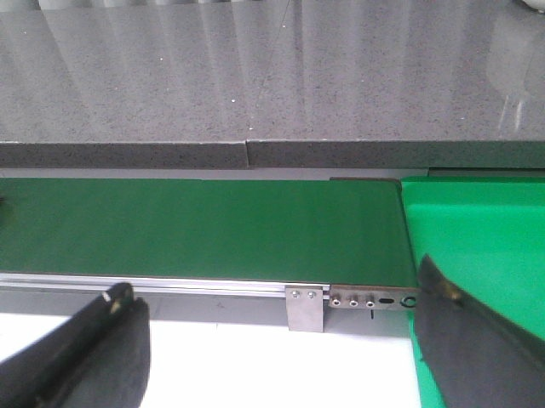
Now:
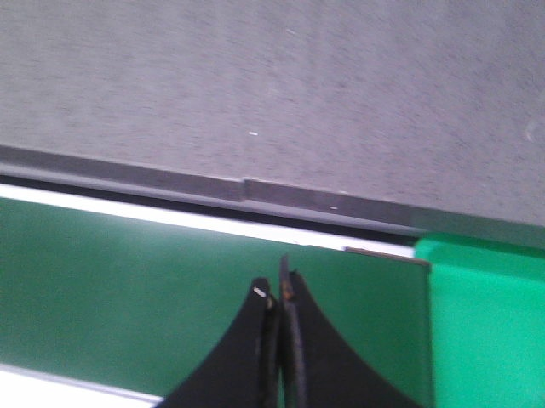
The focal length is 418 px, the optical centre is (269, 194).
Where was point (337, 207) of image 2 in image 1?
[321, 158]
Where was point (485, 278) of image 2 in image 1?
[457, 208]
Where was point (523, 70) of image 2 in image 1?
[454, 65]
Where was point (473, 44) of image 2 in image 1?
[414, 57]
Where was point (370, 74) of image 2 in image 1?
[337, 79]
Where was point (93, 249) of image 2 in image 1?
[131, 197]
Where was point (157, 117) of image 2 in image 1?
[178, 117]
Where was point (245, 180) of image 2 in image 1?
[248, 142]
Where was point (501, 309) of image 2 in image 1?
[474, 226]
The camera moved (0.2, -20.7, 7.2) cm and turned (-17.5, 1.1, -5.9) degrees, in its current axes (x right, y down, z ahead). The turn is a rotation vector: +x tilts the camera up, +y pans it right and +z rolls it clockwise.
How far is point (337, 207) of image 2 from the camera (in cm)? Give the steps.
Match in image 1: (321, 158)
Lens distortion: small
Corrected for the turn = (321, 158) rotated by (17.5, -1.1, 5.9) degrees = (327, 28)
Parallax in y = 28 - 207 = -179 px
Pixels from centre = 28 - 194 = -166 px
Depth = (focal length · move down - pixels from centre · move ahead) / parallax = (418 · (-20.7) - (-166) · 7.2) / (-179) = (-8652.6 - (-1195.2)) / (-179) = -7457.4 / (-179) = 41.7 cm
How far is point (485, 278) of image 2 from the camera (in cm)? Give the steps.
Match in image 1: (457, 208)
Lens distortion: small
Corrected for the turn = (457, 208) rotated by (17.5, -1.1, 5.9) degrees = (457, 98)
Parallax in y = 98 - 278 = -180 px
Pixels from centre = 98 - 194 = -96 px
Depth = (focal length · move down - pixels from centre · move ahead) / parallax = (418 · (-20.7) - (-96) · 7.2) / (-180) = (-8652.6 - (-691.2)) / (-180) = -7961.4 / (-180) = 44.2 cm
